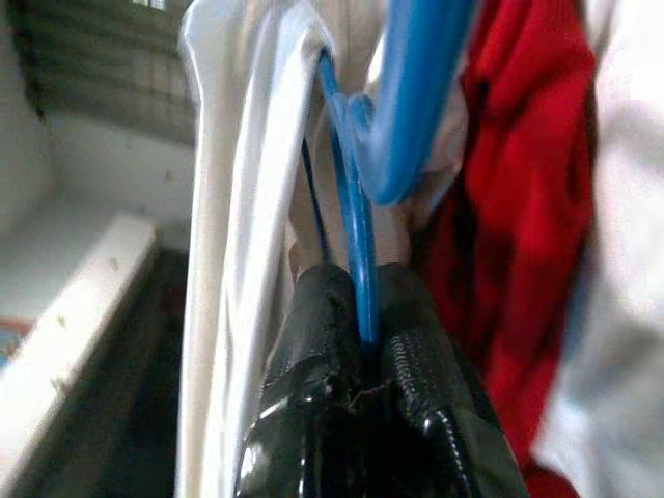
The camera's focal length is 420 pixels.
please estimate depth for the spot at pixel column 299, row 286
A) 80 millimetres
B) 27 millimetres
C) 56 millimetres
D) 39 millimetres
A) 80 millimetres
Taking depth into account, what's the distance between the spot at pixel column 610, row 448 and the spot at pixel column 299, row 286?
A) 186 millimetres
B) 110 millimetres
B) 110 millimetres
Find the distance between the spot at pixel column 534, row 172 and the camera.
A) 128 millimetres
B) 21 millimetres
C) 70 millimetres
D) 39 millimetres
A) 128 millimetres
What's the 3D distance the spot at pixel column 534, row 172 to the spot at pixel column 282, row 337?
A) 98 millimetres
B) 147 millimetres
A) 98 millimetres
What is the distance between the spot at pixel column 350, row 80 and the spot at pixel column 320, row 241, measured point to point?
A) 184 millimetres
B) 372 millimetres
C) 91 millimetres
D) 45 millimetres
D) 45 millimetres
